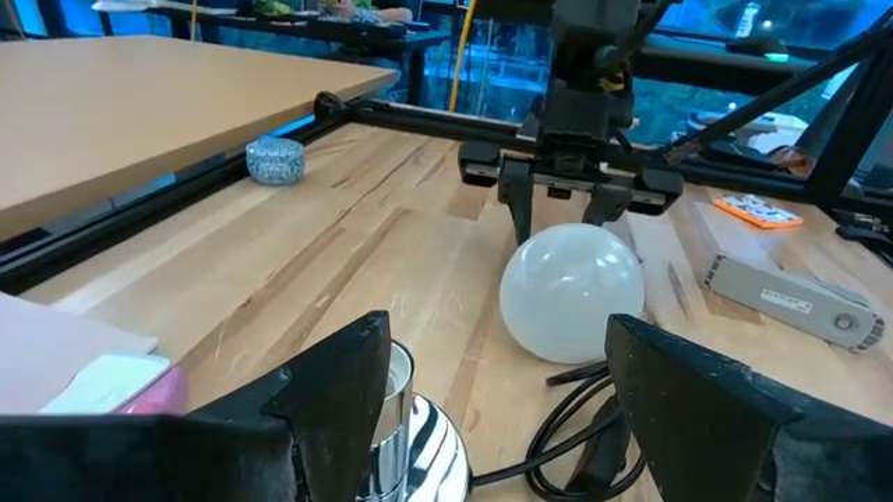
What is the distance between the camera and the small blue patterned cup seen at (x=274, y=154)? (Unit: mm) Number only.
505
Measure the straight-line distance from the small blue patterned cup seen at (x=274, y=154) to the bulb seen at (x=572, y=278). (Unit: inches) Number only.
14.8
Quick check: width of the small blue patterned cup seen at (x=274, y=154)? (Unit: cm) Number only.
6.1
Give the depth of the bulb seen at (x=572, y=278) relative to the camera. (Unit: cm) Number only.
28.2
